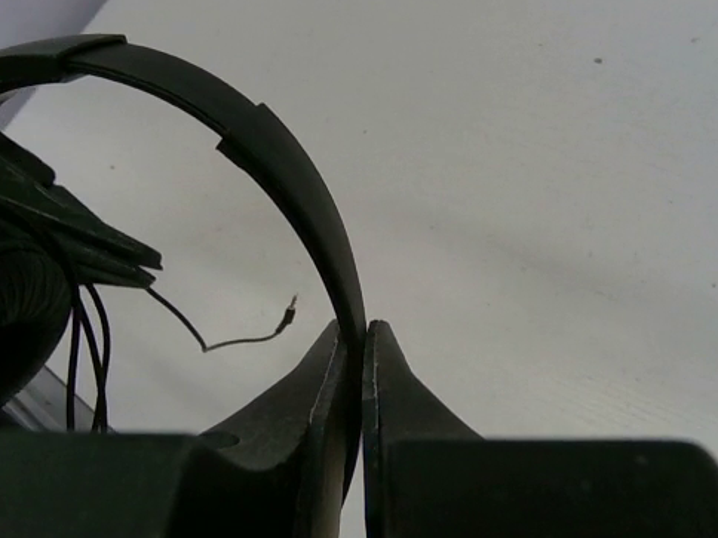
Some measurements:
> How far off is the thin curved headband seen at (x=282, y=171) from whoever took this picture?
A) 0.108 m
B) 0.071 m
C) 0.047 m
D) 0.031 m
A
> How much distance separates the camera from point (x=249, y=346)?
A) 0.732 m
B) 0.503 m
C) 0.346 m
B
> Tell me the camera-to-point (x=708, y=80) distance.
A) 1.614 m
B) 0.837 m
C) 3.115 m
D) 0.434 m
D
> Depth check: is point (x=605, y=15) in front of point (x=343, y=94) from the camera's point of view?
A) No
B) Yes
B
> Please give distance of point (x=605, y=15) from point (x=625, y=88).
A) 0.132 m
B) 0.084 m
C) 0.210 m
B
